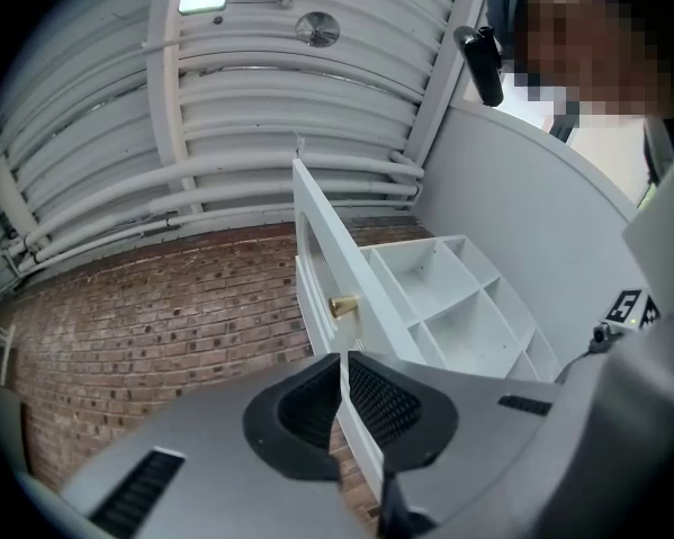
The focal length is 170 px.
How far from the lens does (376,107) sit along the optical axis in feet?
3.182

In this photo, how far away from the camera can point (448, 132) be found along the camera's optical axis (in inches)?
39.03

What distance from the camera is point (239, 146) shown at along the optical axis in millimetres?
907

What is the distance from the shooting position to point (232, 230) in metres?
0.983

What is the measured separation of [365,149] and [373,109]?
328 millimetres

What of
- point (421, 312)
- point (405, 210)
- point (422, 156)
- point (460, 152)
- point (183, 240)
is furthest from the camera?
point (405, 210)

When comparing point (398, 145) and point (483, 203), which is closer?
point (483, 203)

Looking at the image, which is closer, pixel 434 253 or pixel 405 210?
pixel 434 253

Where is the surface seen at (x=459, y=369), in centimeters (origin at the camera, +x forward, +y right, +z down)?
(59.6, 54.1, 45.0)

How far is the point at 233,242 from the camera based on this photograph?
3.019ft

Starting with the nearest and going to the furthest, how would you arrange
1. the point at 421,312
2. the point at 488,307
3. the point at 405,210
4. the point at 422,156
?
the point at 488,307 < the point at 421,312 < the point at 422,156 < the point at 405,210

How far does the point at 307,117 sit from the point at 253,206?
0.727 meters

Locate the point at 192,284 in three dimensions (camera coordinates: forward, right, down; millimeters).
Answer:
(702, -717, 77)

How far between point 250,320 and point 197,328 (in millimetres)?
239

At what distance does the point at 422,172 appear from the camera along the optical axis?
112.6 cm

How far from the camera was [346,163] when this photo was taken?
908mm

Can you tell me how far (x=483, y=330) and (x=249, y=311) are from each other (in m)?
1.033

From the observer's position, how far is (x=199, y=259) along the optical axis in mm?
799

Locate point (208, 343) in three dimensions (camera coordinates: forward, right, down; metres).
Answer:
(0.562, -0.515, 0.302)

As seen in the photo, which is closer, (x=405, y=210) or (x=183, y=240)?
(x=183, y=240)

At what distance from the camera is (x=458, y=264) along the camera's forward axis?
68.4cm

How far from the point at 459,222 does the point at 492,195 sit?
330 millimetres

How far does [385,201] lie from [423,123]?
0.797 metres
